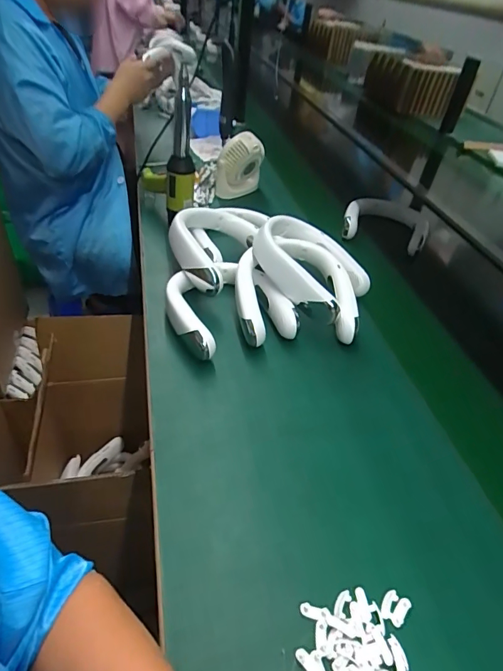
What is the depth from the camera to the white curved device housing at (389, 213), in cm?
105.4
